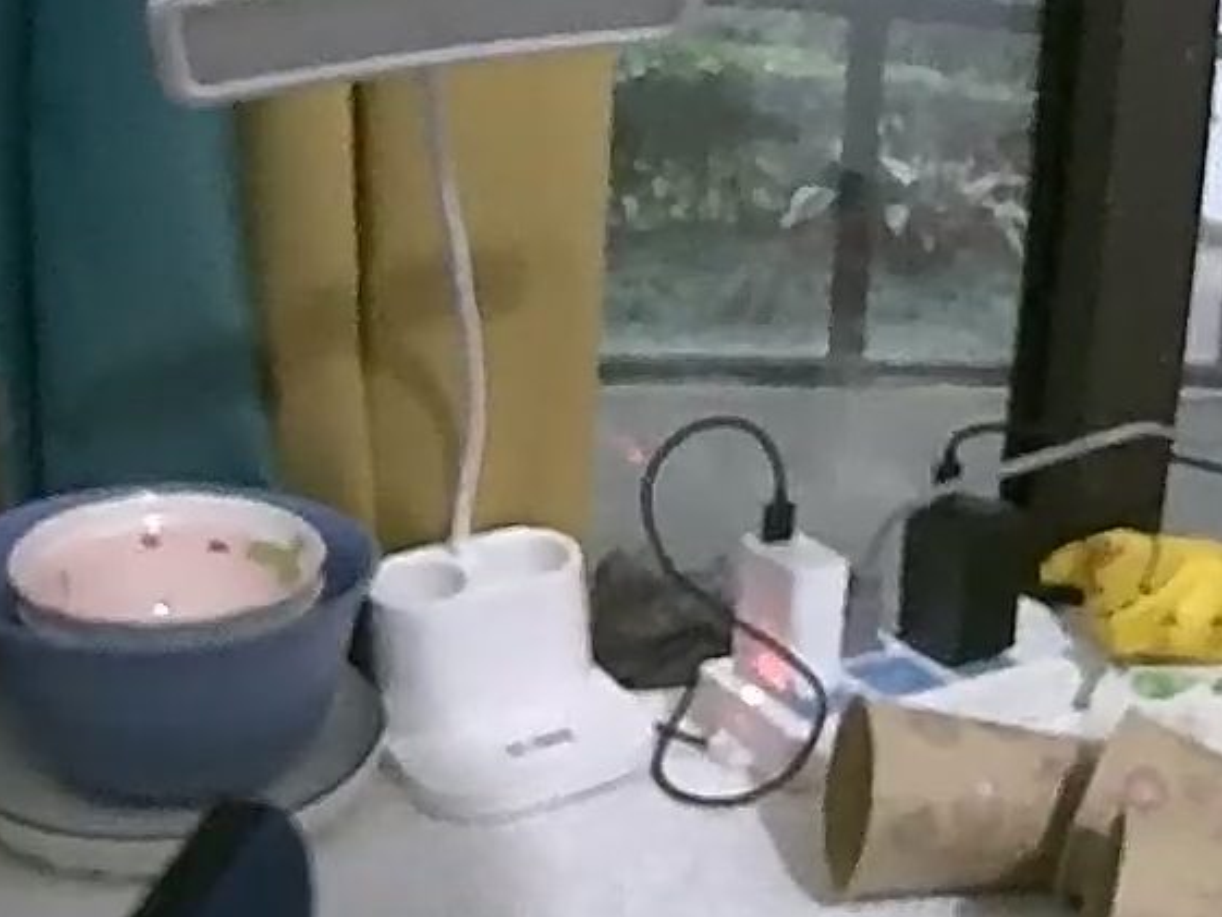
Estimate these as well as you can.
Input: If this picture were projected onto a screen, which side would the brown paper cup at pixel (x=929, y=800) be on for the audience in front: right or left?
Output: right
Input: If the image were mistakenly rotated 180 degrees, which side of centre would the brown paper cup land on, right or left?
Output: left
